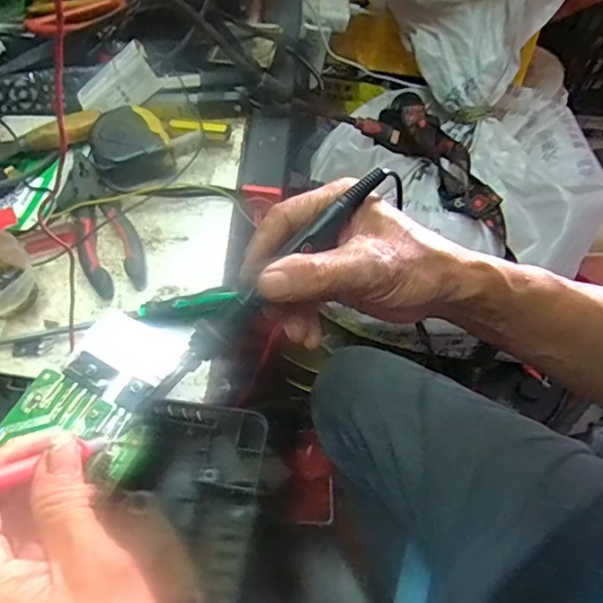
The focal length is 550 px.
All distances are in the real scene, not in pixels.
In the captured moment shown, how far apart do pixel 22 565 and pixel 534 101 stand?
708 mm

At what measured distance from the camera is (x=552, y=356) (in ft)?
1.264

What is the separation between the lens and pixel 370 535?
826 mm

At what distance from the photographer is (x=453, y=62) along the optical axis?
2.153 feet

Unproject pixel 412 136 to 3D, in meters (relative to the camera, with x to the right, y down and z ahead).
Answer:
(0.125, -0.189, 0.631)

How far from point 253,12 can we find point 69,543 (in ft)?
1.926

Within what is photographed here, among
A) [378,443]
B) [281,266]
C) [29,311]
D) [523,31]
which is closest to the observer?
[281,266]

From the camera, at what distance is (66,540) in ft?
0.775

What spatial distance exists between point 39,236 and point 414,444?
40.7cm

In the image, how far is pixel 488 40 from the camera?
63.7 cm

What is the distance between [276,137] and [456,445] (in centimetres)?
35.1

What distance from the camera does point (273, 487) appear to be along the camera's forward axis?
826 mm

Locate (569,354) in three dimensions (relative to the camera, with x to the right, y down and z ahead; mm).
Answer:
(178, 35, 382)

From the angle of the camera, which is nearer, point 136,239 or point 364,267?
point 364,267

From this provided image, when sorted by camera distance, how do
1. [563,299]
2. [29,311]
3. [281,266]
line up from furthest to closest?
[29,311] → [563,299] → [281,266]

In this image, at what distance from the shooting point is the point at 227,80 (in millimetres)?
537

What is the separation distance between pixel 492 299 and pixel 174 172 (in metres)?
0.304

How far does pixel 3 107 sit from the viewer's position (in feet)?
1.733

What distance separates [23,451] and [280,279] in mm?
159

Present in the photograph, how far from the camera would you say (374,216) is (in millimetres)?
332

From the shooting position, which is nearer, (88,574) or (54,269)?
(88,574)

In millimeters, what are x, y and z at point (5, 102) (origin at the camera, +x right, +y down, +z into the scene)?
(-299, -201, 527)

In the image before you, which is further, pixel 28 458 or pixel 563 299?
pixel 563 299
